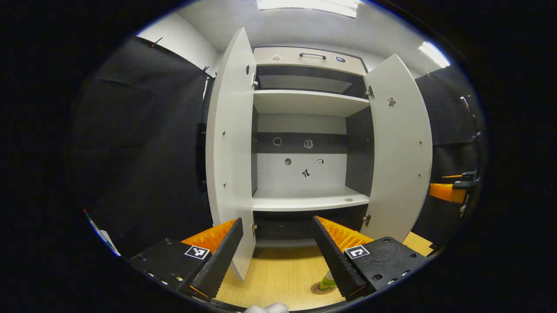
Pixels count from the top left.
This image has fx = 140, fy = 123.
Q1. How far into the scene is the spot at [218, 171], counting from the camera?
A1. 20.7 cm from the camera.

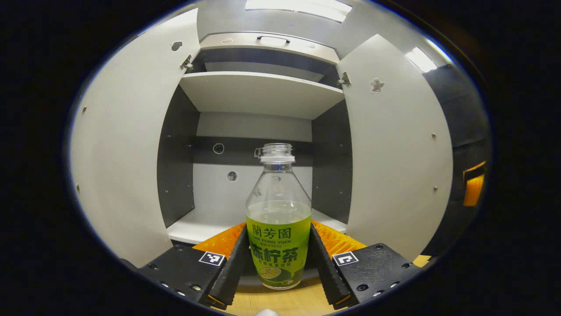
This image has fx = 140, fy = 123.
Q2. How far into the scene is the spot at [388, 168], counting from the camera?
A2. 22.8 cm from the camera.

